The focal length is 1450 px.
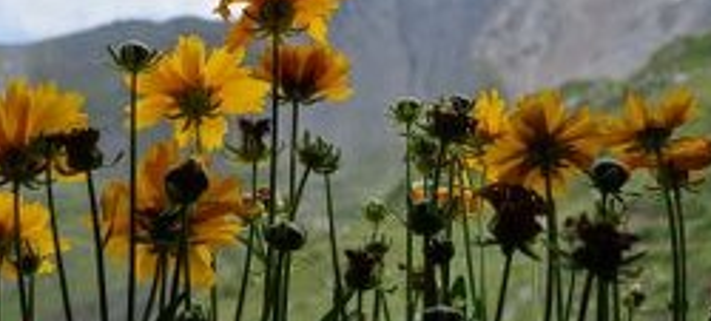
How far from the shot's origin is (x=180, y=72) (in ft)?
2.86

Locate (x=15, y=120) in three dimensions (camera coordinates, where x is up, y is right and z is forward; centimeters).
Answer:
(2, -19, 80)

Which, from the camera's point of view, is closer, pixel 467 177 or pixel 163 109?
pixel 163 109

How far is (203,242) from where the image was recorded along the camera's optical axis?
0.84 meters

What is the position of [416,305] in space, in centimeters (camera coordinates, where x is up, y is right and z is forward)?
(-9, 4, 94)

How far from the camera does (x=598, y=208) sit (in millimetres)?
761

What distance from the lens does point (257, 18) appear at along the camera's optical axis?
0.87 metres

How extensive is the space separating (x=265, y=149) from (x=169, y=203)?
135 mm

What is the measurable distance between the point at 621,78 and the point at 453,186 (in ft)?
15.6

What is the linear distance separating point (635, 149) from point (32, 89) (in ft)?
1.14

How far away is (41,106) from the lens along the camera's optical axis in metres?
0.80

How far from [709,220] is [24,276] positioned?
10.4ft

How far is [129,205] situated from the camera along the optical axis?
848 millimetres

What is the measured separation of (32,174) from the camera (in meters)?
0.81

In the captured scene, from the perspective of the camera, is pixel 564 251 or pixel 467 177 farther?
pixel 467 177

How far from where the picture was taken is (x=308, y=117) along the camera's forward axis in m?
0.99

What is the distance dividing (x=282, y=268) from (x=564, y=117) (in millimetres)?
186

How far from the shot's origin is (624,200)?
0.81 meters

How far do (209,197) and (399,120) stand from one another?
0.18 m

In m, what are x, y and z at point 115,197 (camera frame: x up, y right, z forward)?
(-0.02, -0.14, 0.86)
